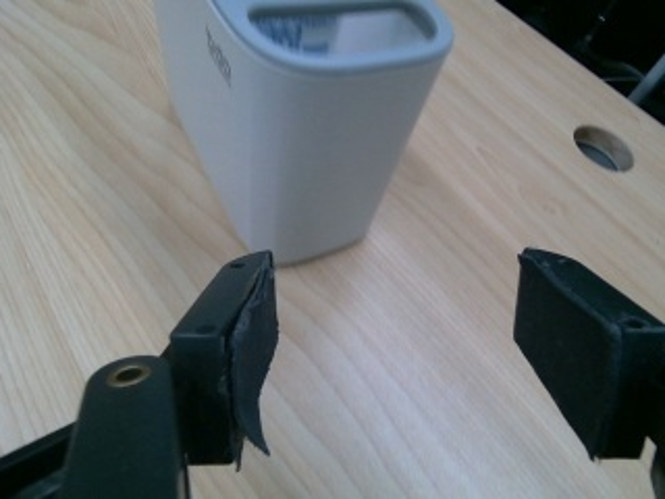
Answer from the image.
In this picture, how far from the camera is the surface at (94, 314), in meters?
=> 0.192 meters.
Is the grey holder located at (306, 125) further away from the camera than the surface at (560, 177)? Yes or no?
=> No.
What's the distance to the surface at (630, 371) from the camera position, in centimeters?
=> 6.5 centimeters.
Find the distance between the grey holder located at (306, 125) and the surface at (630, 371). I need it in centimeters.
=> 11.5 centimeters.
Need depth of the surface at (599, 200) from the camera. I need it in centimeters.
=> 28.9 centimeters.
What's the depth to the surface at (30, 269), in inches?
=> 7.8 inches.
